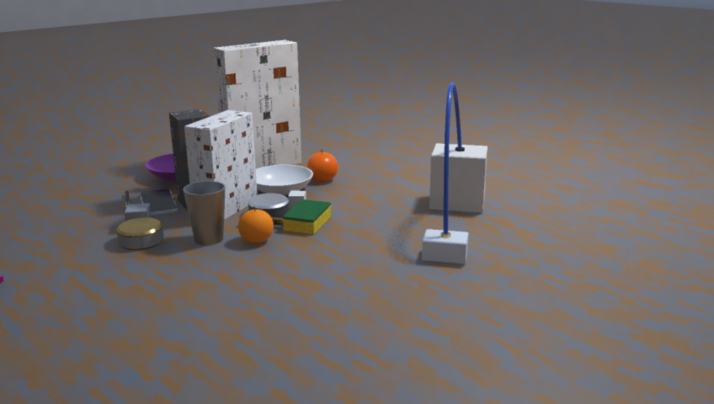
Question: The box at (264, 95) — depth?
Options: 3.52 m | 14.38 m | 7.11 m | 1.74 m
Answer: 1.74 m

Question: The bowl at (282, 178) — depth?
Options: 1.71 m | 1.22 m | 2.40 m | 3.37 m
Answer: 1.71 m

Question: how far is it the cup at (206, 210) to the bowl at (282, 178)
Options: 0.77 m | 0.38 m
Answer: 0.38 m

